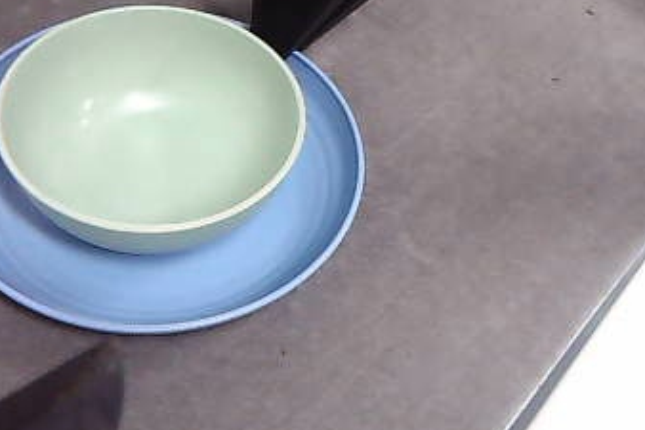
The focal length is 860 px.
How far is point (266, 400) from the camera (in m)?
0.387
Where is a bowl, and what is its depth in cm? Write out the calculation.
Pixel: (149, 123)
Endpoints: (54, 27), (245, 219)
Size in pixels = sqrt((245 - 54)**2 + (219 - 27)**2) = 271 px
True size ~ 13.2 cm
Depth = focal length * true size / size in pixels = 860 * 13.2 / 271 = 41.9 cm
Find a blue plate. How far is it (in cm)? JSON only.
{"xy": [81, 285], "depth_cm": 39.8}
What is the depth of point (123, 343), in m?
0.390
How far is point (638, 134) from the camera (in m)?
0.546
